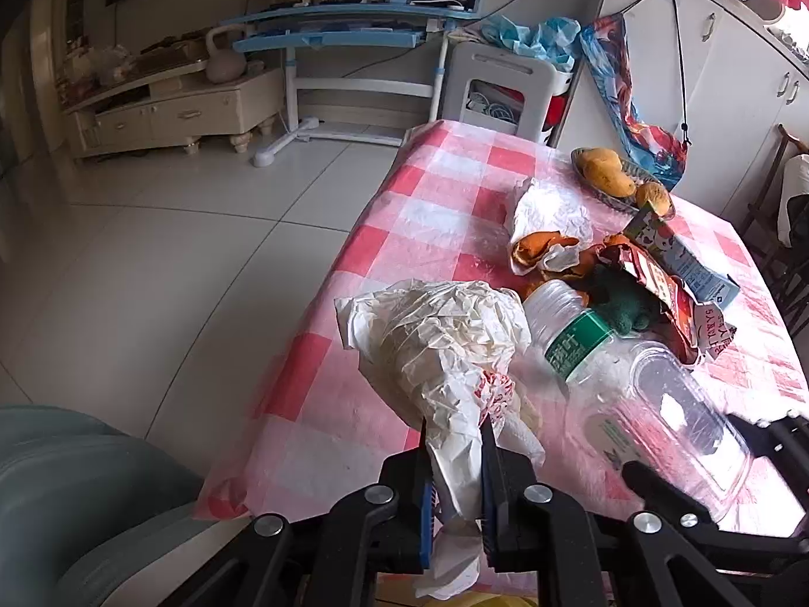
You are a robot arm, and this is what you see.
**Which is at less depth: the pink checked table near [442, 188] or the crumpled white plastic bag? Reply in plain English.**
Looking at the pink checked table and the crumpled white plastic bag, the camera sits closer to the crumpled white plastic bag.

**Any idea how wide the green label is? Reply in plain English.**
The physical width of the green label comes out to 0.018 meters.

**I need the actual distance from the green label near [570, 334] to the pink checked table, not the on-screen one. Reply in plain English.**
A string stretched from the green label to the pink checked table would measure 0.212 meters.

